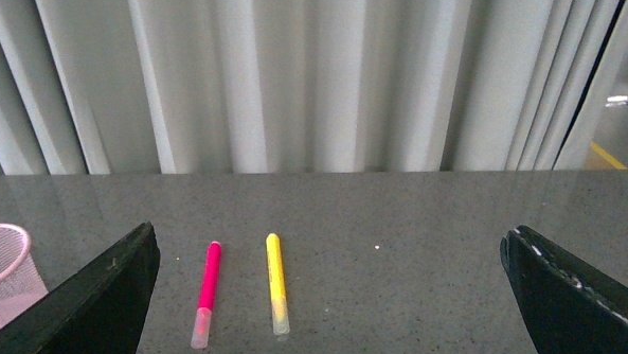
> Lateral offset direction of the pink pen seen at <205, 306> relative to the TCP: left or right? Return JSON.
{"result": "left"}
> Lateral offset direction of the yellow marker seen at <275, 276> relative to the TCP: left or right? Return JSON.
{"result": "left"}
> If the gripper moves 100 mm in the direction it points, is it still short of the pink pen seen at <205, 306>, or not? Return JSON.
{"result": true}
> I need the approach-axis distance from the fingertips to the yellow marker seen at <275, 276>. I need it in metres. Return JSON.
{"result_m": 0.253}
